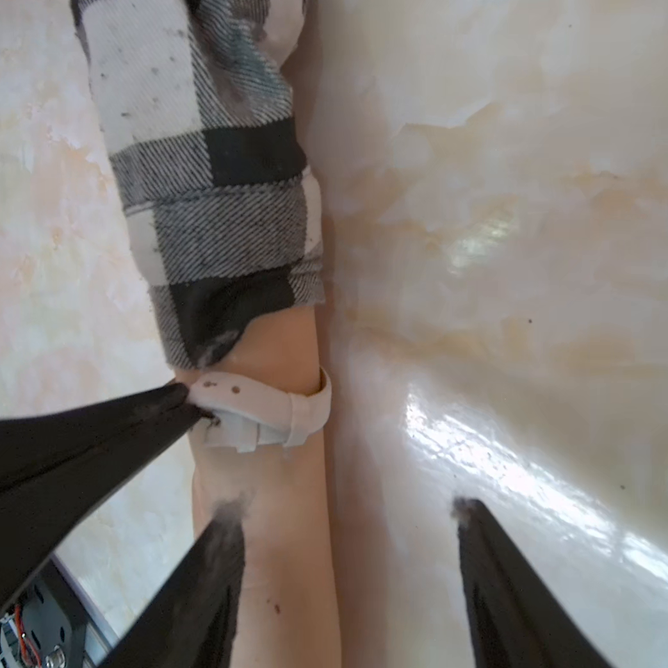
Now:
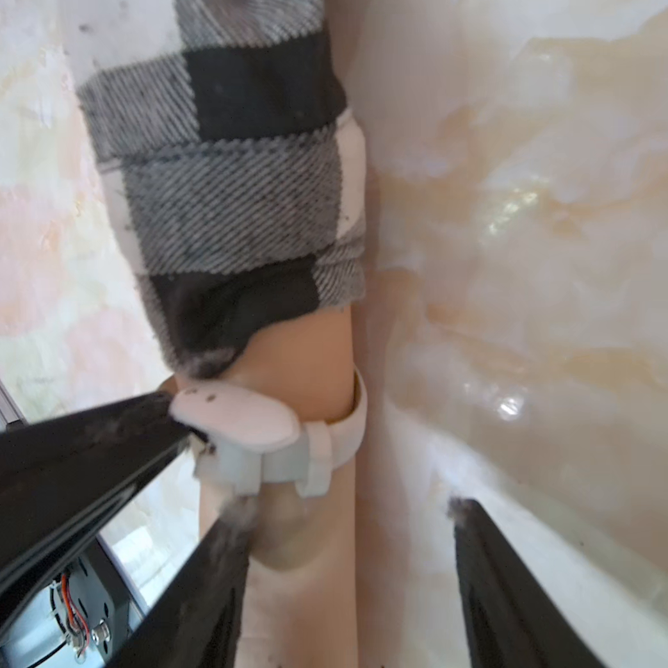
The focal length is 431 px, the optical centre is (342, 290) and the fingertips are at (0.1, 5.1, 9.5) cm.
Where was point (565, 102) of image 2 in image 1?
[427, 165]
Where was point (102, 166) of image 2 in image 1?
[134, 207]
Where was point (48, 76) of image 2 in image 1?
[33, 127]
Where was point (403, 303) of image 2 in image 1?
[333, 309]
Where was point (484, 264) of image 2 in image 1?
[382, 275]
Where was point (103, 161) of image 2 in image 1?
[135, 204]
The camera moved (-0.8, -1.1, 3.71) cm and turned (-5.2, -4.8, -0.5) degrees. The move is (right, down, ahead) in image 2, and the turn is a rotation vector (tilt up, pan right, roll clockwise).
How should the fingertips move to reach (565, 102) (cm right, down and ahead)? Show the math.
Match in image 1: (427, 165)
Lens distortion: small
With the camera's turn undone = (427, 165) rotated by (5.2, 4.8, 0.5) degrees = (470, 119)
Disparity in x = 470 - 565 = -95 px
Pixels from centre = 470 - 342 = 128 px
Depth = (focal length × move right - pixels from centre × move ahead) / disparity = (431 × (-0.8) - 128 × 3.71) / (-95) = (-344.8 - 474.88) / (-95) = -819.68 / (-95) = 8.6 cm
Right of the camera ≈ 4.5 cm
Down from the camera ≈ -3.5 cm
Offset = (right, down, depth) - fingertips = (4.5, -3.5, 8.6) - (0.1, 5.1, 9.5) = (4.4, -8.6, -0.9) cm
Between the fingers? no
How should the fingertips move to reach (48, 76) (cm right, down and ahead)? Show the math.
Match in image 1: (33, 127)
Lens distortion: small
With the camera's turn undone = (33, 127) rotated by (5.2, 4.8, 0.5) degrees = (76, 89)
Disparity in x = 76 - 48 = 28 px
Pixels from centre = 76 - 342 = -266 px
Depth = (focal length × move right - pixels from centre × move ahead) / disparity = (431 × (-0.8) - (-266) × 3.71) / 28 = (-344.8 - (-986.86)) / 28 = 642.06 / 28 = 22.9 cm
Right of the camera ≈ -15.6 cm
Down from the camera ≈ -10.6 cm
Offset = (right, down, depth) - fingertips = (-15.6, -10.6, 22.9) - (0.1, 5.1, 9.5) = (-15.7, -15.7, 13.4) cm
Between the fingers? no
